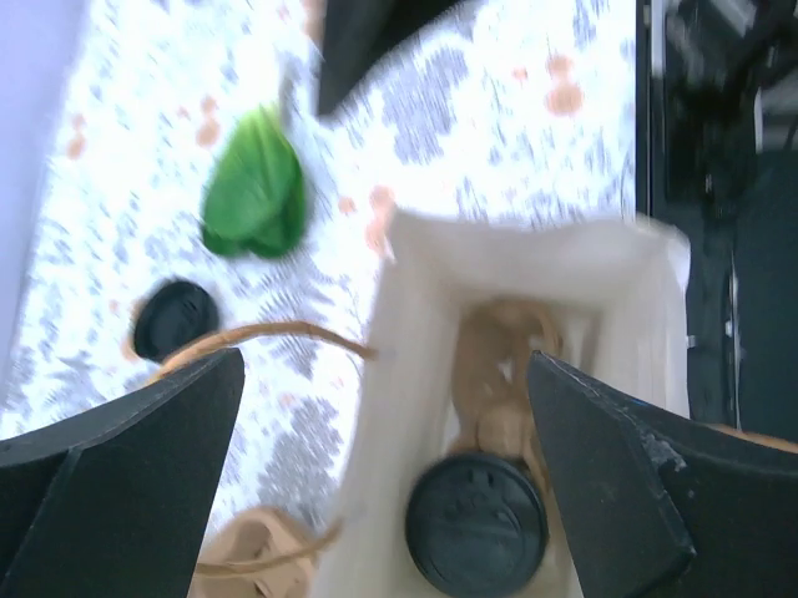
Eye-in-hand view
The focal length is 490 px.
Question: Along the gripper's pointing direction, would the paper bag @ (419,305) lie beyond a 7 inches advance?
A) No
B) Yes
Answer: A

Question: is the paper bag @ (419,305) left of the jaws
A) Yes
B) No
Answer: B

